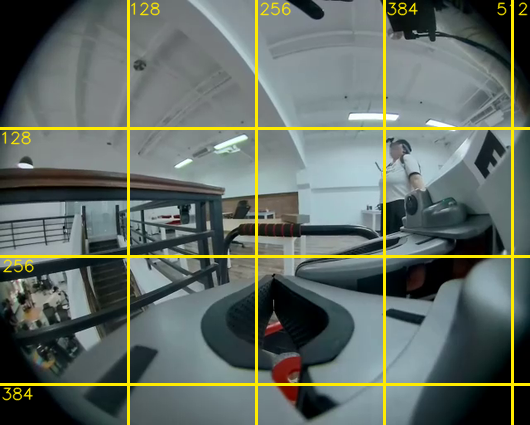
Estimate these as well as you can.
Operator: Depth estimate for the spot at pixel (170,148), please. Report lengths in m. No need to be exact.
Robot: About 3.8 m
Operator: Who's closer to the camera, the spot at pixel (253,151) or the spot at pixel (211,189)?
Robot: The spot at pixel (211,189)
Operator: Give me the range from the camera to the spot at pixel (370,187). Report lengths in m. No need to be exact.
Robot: About 3.2 m
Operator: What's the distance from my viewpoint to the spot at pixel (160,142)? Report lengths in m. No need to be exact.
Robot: About 3.3 m
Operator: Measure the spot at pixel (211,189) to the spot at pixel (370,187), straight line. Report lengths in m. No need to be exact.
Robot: About 4.3 m
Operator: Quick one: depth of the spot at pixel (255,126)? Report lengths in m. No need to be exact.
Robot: About 3.3 m
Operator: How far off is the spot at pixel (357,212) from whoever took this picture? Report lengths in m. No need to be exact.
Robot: About 3.4 m
